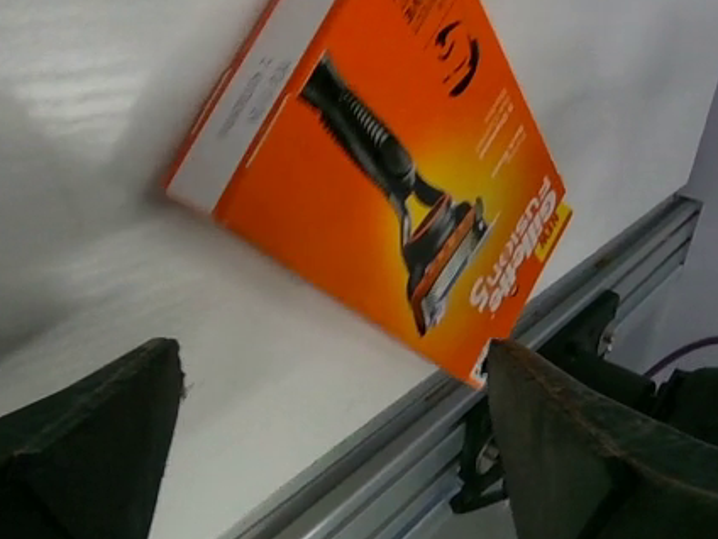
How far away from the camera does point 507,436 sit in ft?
0.436

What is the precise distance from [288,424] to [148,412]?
121mm

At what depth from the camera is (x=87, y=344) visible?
0.163 meters

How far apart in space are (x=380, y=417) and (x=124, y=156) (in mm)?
186

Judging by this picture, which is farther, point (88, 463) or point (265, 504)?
point (265, 504)

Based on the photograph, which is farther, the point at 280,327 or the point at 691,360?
the point at 691,360

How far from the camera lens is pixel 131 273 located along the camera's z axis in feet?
0.544

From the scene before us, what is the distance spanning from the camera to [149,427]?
0.127 meters

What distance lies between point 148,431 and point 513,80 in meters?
0.169

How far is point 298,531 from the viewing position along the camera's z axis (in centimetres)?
27.8

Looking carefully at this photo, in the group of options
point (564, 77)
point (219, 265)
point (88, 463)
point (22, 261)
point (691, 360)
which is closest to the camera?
point (88, 463)

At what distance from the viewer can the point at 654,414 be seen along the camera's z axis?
15.21 inches

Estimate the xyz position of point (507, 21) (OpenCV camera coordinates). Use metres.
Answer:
(0.058, -0.097, 0.259)

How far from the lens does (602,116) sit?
0.373 metres

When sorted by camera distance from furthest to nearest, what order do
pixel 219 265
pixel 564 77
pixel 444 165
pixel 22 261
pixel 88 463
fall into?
1. pixel 564 77
2. pixel 444 165
3. pixel 219 265
4. pixel 22 261
5. pixel 88 463

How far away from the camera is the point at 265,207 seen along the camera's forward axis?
160mm

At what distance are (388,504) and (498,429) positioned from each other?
21.7cm

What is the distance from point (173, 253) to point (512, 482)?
0.102m

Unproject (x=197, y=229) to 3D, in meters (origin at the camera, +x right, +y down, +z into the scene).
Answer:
(-0.043, -0.011, 0.177)

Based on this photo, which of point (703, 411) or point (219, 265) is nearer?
point (219, 265)

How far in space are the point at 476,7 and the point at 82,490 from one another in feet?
0.546

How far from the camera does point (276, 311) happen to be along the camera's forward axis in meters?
0.215

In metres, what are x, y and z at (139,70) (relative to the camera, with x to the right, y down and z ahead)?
(-0.049, -0.044, 0.148)
